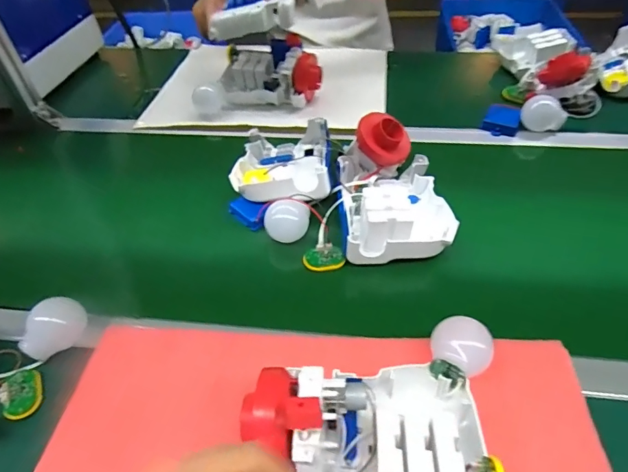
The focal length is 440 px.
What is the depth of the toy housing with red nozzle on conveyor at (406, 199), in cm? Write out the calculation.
Edges: (381, 112), (381, 264)
Actual size ≈ 21.1 cm
Apparent size = 264 − 112 = 152 px
Distance = focal length × actual size ÷ apparent size = 440 × 21.1 ÷ 152 = 61.1 cm
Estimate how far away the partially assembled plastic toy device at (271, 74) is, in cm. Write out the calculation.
Edges: (219, 80), (322, 79)
Actual size ≈ 20.3 cm
Apparent size = √((322 − 219)² + (80 − 79)²) = 103 px
Distance = focal length × actual size ÷ apparent size = 440 × 20.3 ÷ 103 = 86.7 cm
